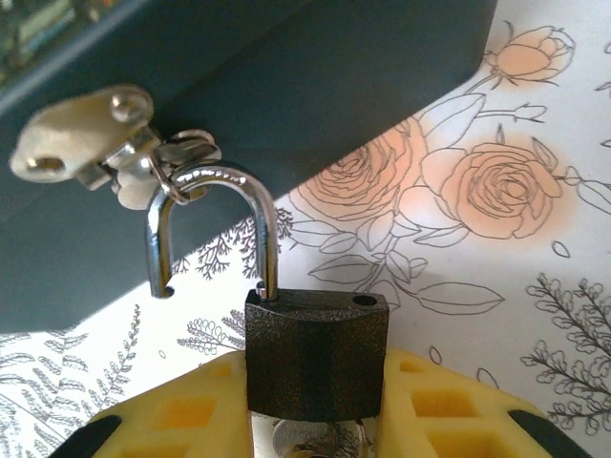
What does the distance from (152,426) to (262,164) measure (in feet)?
0.201

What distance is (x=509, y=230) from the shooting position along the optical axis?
3.74 inches

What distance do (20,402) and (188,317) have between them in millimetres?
69

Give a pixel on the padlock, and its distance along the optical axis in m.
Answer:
(315, 353), 0.076 m

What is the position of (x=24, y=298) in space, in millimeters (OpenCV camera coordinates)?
(-73, 18, 94)

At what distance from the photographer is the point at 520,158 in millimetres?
98

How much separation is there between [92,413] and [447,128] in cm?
13.9

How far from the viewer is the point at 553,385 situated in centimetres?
8.6

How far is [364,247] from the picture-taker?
104mm

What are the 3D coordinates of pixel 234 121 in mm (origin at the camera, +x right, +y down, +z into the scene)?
(-15, -22, 77)

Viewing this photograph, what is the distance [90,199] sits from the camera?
7.5cm

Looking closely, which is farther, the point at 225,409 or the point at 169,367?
the point at 169,367

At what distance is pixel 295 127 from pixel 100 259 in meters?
0.060

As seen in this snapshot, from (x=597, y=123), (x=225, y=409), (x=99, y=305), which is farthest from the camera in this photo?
(x=99, y=305)

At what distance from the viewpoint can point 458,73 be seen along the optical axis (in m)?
0.100

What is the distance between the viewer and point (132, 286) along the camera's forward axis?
119 mm

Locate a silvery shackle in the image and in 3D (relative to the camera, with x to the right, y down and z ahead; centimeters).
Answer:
[215, 219], at (-2.7, -0.3, 10.8)

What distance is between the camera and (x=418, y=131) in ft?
0.349

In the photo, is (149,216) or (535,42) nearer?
(149,216)
